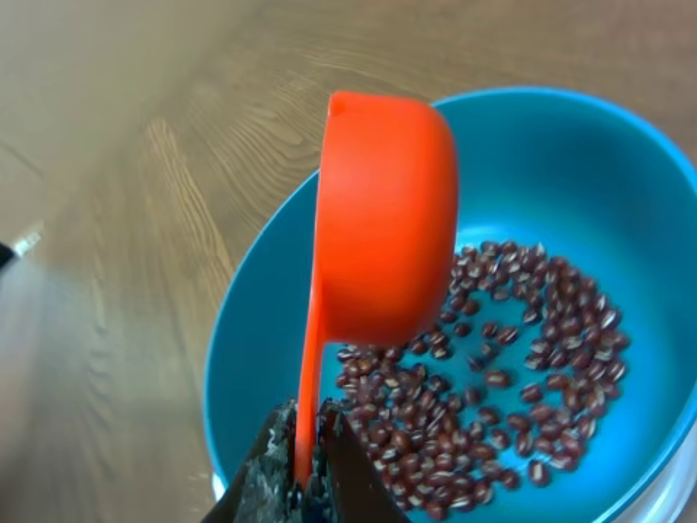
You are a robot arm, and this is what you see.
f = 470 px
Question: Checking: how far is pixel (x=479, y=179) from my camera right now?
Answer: 0.207 m.

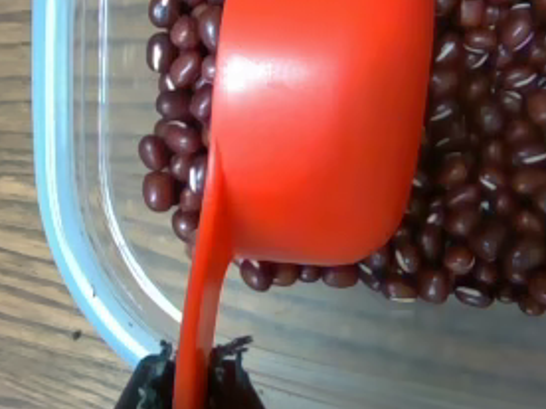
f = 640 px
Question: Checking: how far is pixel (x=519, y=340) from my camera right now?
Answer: 0.161 m.

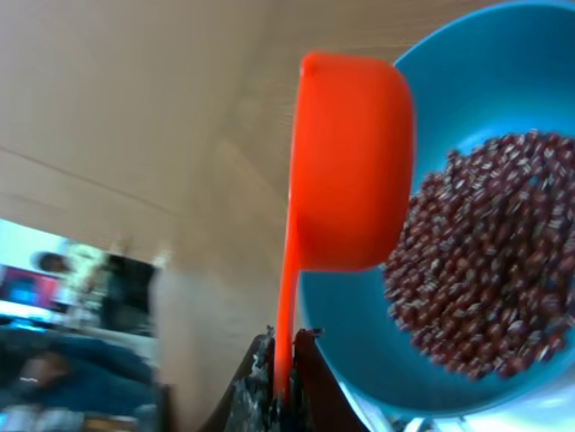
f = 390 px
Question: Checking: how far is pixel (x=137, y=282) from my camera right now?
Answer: 3.429 m.

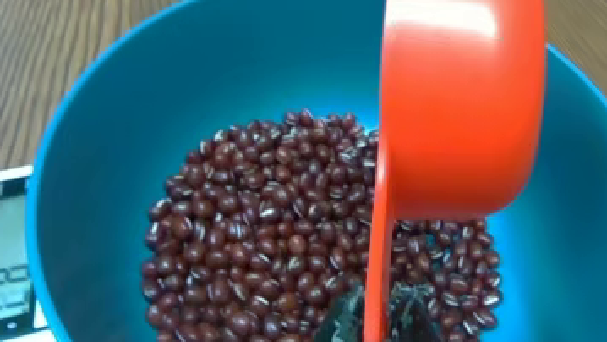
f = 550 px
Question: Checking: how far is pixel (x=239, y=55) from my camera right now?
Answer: 0.208 m.

